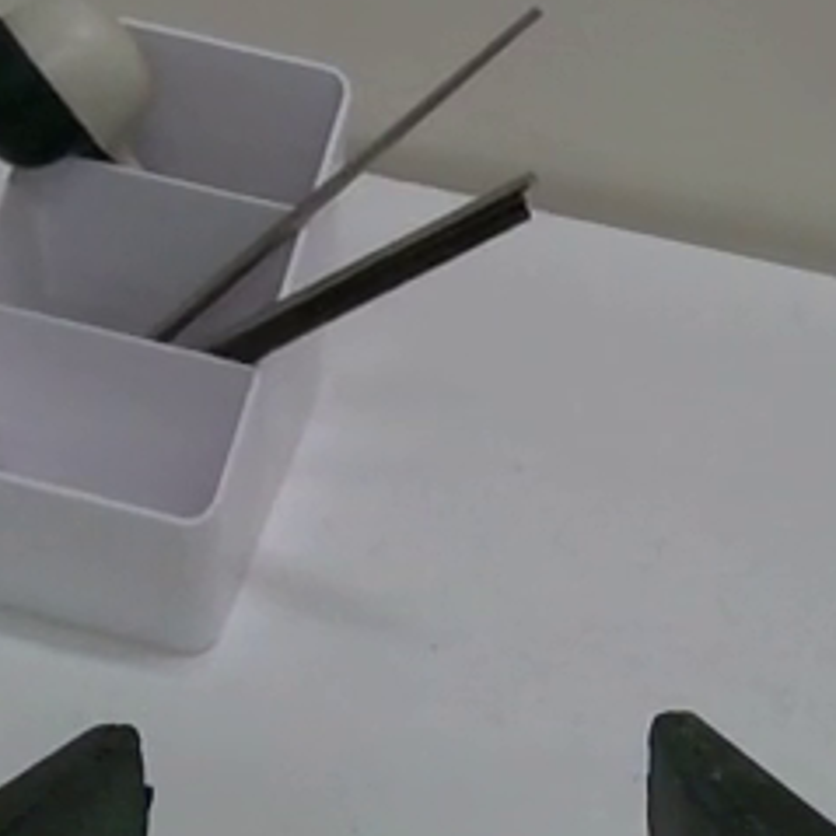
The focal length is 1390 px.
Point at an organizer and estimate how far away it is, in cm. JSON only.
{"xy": [82, 508], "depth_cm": 40.6}
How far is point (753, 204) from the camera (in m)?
0.631
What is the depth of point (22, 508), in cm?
41.3
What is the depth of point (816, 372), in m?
0.588
